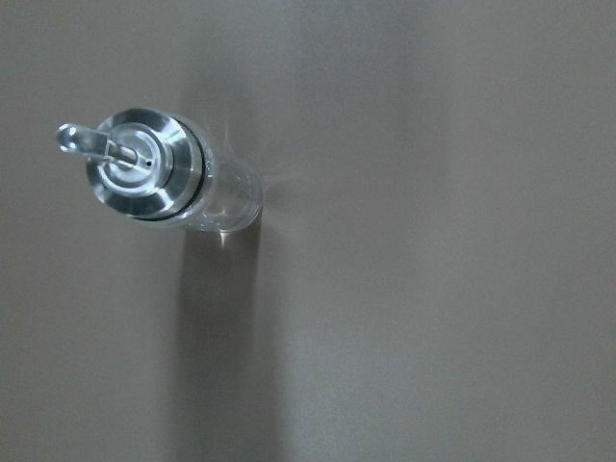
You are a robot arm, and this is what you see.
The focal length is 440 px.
What is the depth value of pixel (x=578, y=13)? About 14.1 inches
So how far away from us is pixel (x=246, y=152) in this picture? About 14.5 inches
What's the range from the camera to pixel (x=547, y=356)? About 14.1 inches
From this vantage point, how far off is pixel (x=575, y=86)? About 14.1 inches
I need to know: is pixel (x=62, y=93) over 8 inches from the camera? Write 1 for yes and 0 for no. 1
Kindly provide the distance between pixel (x=355, y=401) and pixel (x=321, y=372). About 1.4 inches
Guess how far pixel (x=355, y=401) is from the lens. About 14.4 inches
